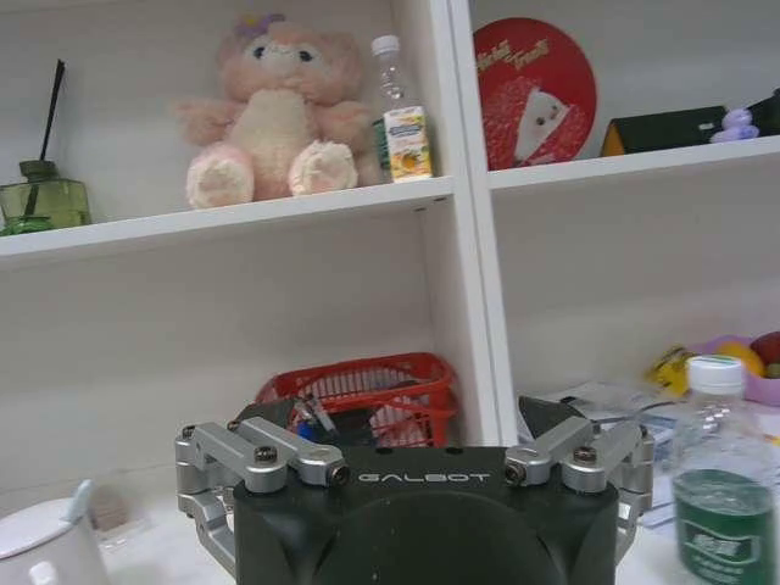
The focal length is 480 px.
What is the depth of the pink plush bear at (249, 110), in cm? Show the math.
Actual size ≈ 22.3 cm
Opposite edges: (183, 119), (354, 96)
Size in pixels = sqrt((354 - 183)^2 + (119 - 96)^2) = 173 px
Depth = focal length * actual size / size in pixels = 480 * 22.3 / 173 = 61.9 cm
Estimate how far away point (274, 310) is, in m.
0.715
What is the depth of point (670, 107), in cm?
73.6
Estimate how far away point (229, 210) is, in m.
0.465
